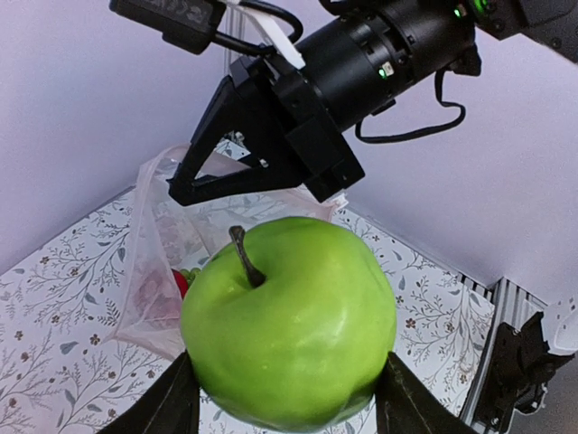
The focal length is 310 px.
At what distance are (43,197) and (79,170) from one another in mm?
86

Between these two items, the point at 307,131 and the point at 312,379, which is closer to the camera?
the point at 312,379

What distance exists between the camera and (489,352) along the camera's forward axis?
1.332 ft

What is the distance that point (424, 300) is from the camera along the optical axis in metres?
0.475

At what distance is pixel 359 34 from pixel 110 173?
1.838ft

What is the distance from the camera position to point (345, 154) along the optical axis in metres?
0.136

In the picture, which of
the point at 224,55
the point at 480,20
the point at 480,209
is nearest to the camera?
the point at 480,20

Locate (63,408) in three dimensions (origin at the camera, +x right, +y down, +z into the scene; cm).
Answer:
(-29.3, 25.7, 27.5)

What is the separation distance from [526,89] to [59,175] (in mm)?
793

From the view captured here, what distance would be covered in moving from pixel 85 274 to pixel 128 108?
1.015 feet

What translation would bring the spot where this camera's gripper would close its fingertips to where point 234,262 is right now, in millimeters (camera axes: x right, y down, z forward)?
(-17, -36, 3)

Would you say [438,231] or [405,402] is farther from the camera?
[438,231]

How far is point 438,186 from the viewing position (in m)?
0.532

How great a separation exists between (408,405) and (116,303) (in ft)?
1.478

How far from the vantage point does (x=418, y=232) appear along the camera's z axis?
606 millimetres

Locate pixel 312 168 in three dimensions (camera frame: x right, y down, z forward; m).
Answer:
(0.012, -0.020, 0.139)

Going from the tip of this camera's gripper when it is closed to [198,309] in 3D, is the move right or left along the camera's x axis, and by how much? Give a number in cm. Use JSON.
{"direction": "left", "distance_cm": 2.7}

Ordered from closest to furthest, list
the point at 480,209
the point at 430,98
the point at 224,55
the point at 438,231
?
1. the point at 430,98
2. the point at 480,209
3. the point at 438,231
4. the point at 224,55

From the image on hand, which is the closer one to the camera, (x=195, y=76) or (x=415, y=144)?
(x=415, y=144)

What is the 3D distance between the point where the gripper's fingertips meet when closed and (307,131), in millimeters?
93

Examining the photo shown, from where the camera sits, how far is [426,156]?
1.692 feet

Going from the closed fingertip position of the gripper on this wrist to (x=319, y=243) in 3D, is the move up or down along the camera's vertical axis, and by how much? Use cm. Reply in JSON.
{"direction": "up", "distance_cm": 4.3}

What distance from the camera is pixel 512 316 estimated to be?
18.07 inches

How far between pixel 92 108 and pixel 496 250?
31.47 inches

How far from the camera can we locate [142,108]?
20.92 inches

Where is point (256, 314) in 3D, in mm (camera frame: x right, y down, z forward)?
(-8, 26, 78)

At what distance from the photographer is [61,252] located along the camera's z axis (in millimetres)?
442
